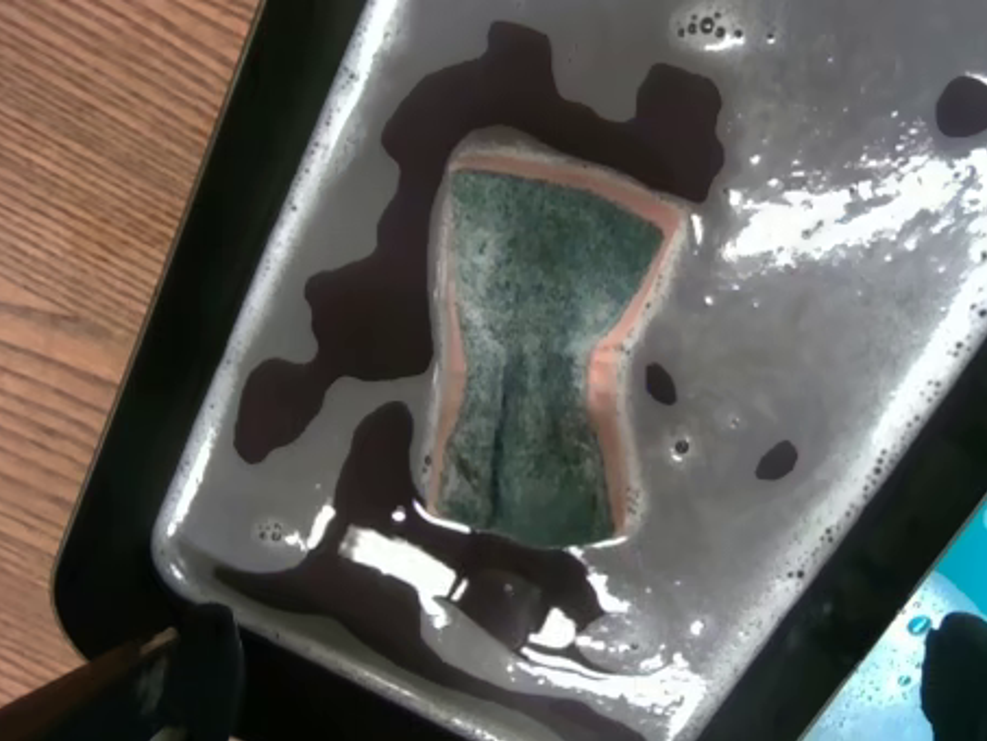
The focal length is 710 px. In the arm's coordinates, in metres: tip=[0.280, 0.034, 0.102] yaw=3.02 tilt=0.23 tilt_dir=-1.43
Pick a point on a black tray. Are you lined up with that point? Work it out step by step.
Black tray: at (332, 729)
Where the gripper would land: (602, 454)
Error right in the image ≈ -0.076 m
Error up in the image ≈ -0.087 m
Image right, in the arm's axes = (cos(yaw), sin(yaw)) = (cos(3.02), sin(3.02)) = (-0.993, 0.121)
Image up, in the arm's axes = (-sin(yaw), cos(yaw)) = (-0.121, -0.993)
Move = error right · image right + error up · image up = -0.076 · (-0.993, 0.121) + (-0.087) · (-0.121, -0.993) = (0.086, 0.077) m
New position = tip + move = (0.280, 0.034) + (0.086, 0.077) = (0.366, 0.111) m
Length of the move = √(0.086² + 0.077²) = 0.115 m
Lined up (within 0.02 m)? 0.115 ≥ 0.02, so no
